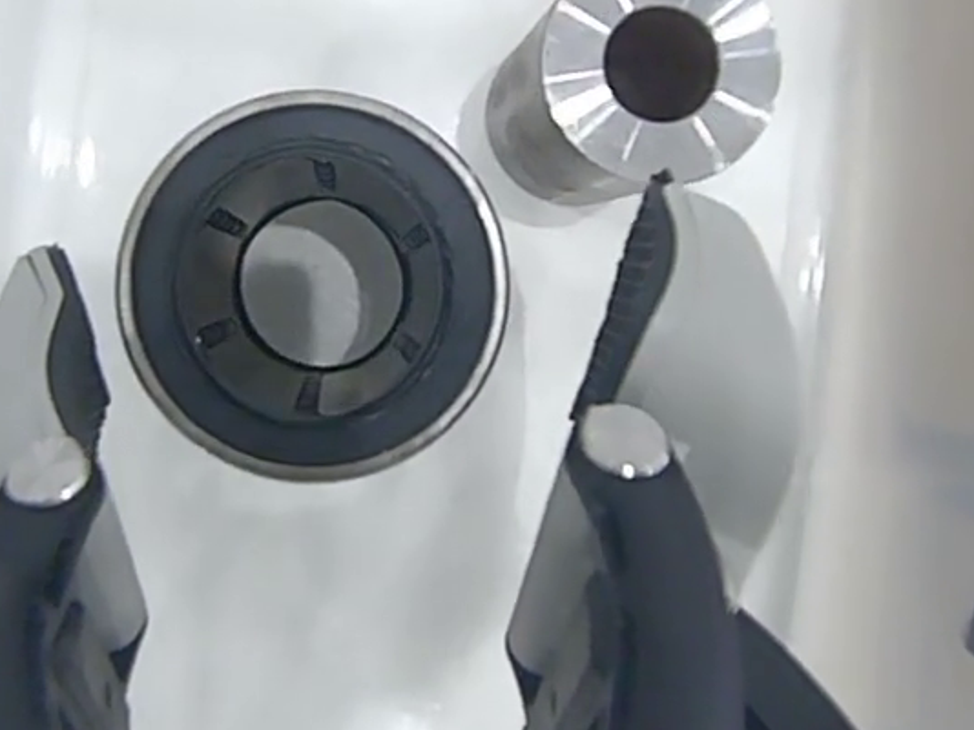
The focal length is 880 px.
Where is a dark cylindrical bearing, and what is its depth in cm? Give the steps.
Position in the image: (314, 258)
Endpoints: (119, 285), (506, 285)
Size in pixels = 506 - 119 = 387 px
Actual size ≈ 5.0 cm
Depth = focal length * actual size / size in pixels = 880 * 5.0 / 387 = 11.4 cm
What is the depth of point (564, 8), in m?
0.14
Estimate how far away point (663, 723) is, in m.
0.06
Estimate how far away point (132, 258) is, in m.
0.11
